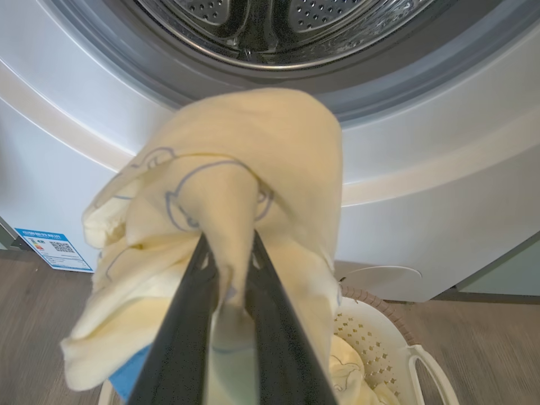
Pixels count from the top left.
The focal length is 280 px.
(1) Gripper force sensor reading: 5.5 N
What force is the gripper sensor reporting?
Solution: The gripper sensor is reporting 5.5 N.
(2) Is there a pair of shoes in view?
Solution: No, there isn't.
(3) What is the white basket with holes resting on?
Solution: The wood-look floor
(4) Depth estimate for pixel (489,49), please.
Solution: Roughly 0.174 metres
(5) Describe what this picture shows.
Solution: A gripper holds a pale yellow cloth with blue line drawings in front of an open washing machine, with a white laundry basket on the floor below.
